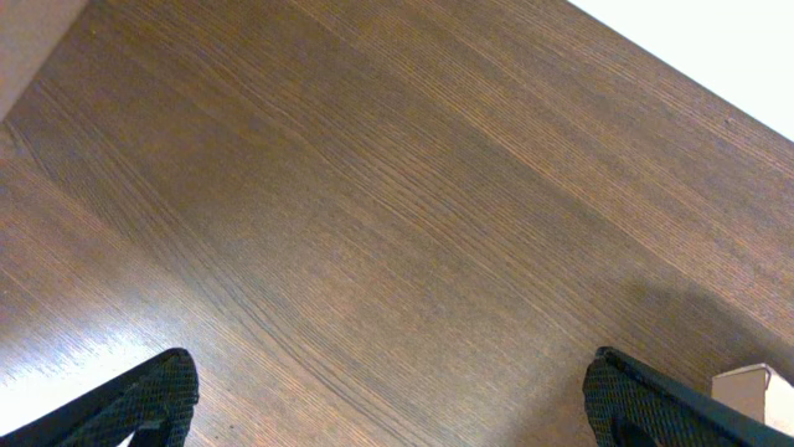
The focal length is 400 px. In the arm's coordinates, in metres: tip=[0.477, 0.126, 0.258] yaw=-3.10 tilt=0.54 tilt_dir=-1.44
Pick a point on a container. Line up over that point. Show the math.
Container: at (756, 388)
Going straight down, the gripper lands at: (413, 287)
Gap right in the image ≈ 0.271 m
Gap up in the image ≈ -0.074 m
Image right, in the arm's axes = (cos(yaw), sin(yaw)) = (cos(-3.10), sin(-3.10)) = (-0.999, -0.042)
Image up, in the arm's axes = (-sin(yaw), cos(yaw)) = (0.042, -0.999)
Move = gap right * image right + gap up * image up = 0.271 * (-0.999, -0.042) + (-0.074) * (0.042, -0.999) = (-0.274, 0.063) m
Goal = tip + move = (0.477, 0.126) + (-0.274, 0.063) = (0.203, 0.189) m
Distance to move = sqrt((-0.274)^2 + 0.063^2) = 0.281 m
Lined up before the move (within 0.02 m)? 0.281 >= 0.02, so no
